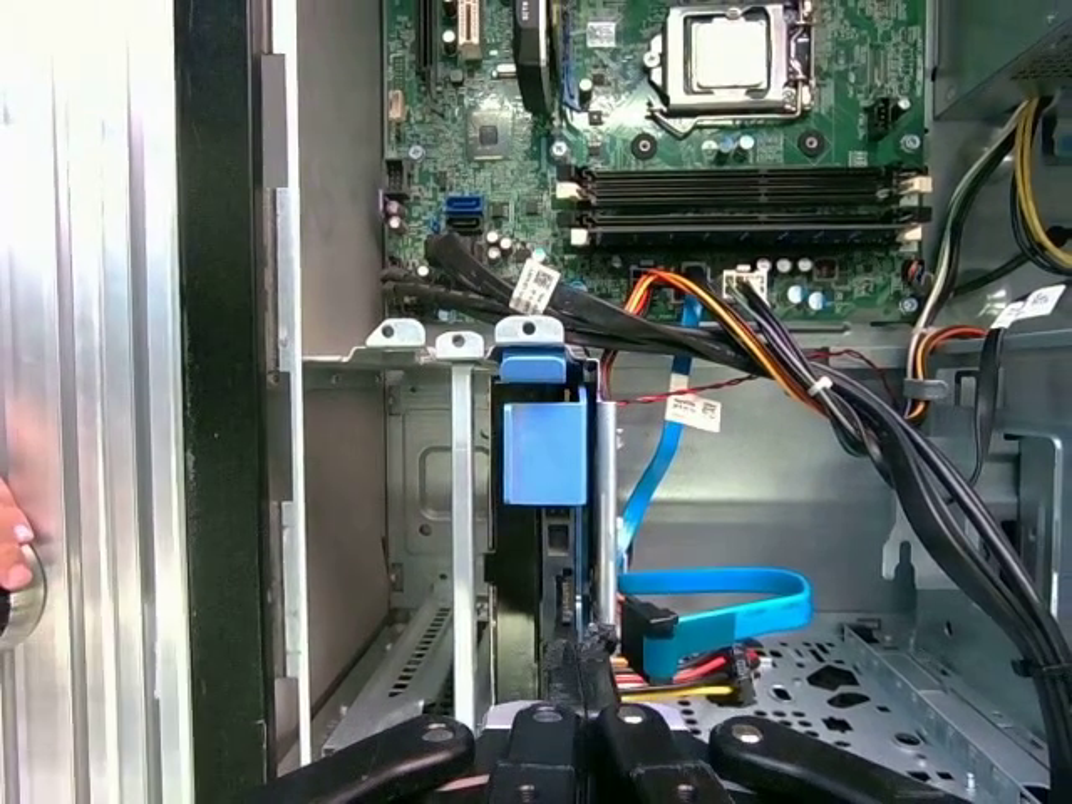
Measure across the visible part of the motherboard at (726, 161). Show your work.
Physical span ~ 23.9 cm
Opposite edges: (387, 161), (925, 161)
Span in pixels = 925 - 387 = 538 px
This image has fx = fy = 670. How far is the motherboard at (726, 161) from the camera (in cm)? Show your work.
Distance from the camera = focal length * physical span / span in pixels = 670 * 23.9 / 538 = 29.8 cm
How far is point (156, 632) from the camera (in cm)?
34.6
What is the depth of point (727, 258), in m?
0.295
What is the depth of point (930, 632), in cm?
29.4
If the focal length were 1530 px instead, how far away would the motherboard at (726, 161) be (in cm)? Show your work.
Distance from the camera = focal length * physical span / span in pixels = 1530 * 23.9 / 538 = 68.0 cm
